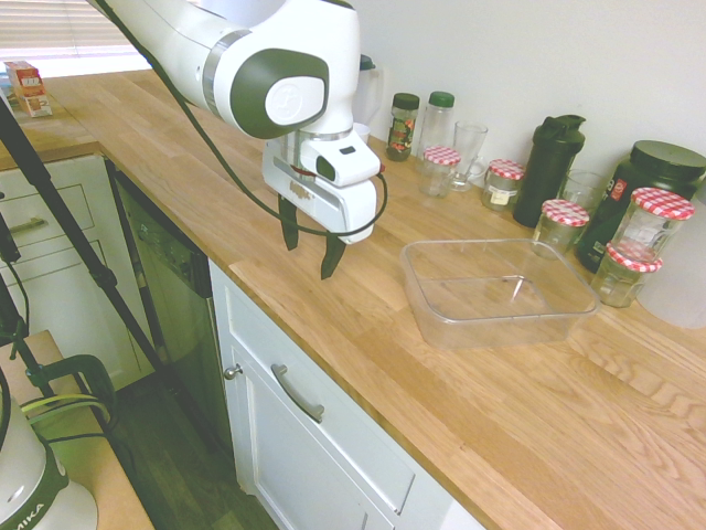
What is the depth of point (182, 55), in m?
0.425
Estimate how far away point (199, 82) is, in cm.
41.8
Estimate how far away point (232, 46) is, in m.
0.392
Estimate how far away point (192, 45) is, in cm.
41.8
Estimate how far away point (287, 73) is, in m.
0.388
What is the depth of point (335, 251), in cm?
58.8
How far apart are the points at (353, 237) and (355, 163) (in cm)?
8.9
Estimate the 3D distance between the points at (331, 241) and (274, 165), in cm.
13.6
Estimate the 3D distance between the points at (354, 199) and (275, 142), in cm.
15.7
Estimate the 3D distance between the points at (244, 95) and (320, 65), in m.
0.083
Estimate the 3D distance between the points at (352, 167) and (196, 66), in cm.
18.4
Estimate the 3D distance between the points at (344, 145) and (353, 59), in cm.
9.2
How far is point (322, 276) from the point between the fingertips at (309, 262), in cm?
4.5
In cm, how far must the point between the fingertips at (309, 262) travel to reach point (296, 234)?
4.8
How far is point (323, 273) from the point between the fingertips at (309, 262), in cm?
4.8
